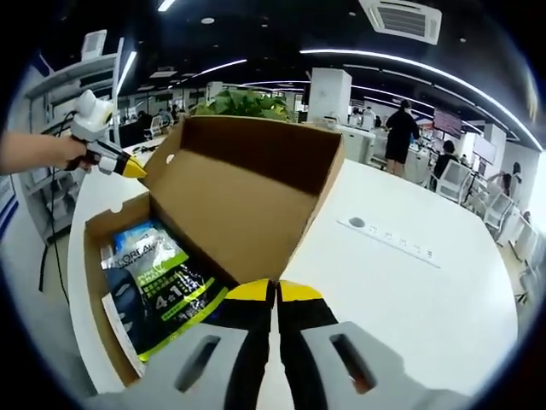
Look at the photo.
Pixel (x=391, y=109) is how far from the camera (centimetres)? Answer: 472.0 centimetres
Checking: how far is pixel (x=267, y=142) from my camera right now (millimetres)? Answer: 219 millimetres
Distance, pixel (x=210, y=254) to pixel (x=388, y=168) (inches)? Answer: 107.9 inches
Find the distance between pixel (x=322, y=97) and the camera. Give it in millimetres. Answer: 4619 millimetres
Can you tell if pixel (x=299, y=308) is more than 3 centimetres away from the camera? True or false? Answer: True
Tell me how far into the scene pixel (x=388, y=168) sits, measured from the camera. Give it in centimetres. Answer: 221.4 centimetres
